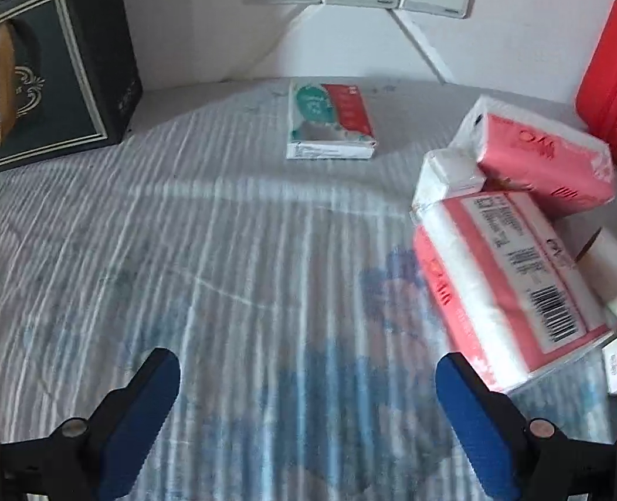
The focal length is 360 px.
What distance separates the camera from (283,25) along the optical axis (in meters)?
0.330

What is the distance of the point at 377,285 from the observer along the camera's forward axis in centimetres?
22.1

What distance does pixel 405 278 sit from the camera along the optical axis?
0.224 metres

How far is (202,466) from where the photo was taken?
0.152 metres

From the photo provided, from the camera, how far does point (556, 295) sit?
0.531 feet

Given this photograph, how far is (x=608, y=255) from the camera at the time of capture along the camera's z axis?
19.4cm

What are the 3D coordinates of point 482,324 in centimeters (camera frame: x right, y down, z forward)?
(8.8, 3.7, 16.5)

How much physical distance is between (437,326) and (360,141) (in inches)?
6.21

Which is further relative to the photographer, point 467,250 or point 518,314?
point 467,250

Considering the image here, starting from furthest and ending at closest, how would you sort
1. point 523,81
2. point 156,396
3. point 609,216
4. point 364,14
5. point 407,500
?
1. point 523,81
2. point 364,14
3. point 609,216
4. point 407,500
5. point 156,396

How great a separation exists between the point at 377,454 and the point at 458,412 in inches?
3.50

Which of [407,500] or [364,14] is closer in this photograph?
[407,500]

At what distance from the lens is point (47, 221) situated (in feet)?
0.799

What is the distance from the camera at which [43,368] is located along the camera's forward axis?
6.80 inches

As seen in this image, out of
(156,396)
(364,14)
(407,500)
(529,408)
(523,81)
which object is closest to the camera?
(156,396)

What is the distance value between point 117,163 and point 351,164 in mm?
207

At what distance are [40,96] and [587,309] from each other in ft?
1.438

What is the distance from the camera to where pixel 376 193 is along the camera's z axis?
26.9 cm

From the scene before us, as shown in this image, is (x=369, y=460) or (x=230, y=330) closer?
(x=369, y=460)

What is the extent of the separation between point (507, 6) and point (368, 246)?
0.360 m

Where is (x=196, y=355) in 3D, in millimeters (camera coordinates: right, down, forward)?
(-62, 59, 188)

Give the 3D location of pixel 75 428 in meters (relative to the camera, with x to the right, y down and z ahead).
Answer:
(-0.055, 0.042, 0.064)

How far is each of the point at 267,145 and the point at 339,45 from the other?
0.165 m
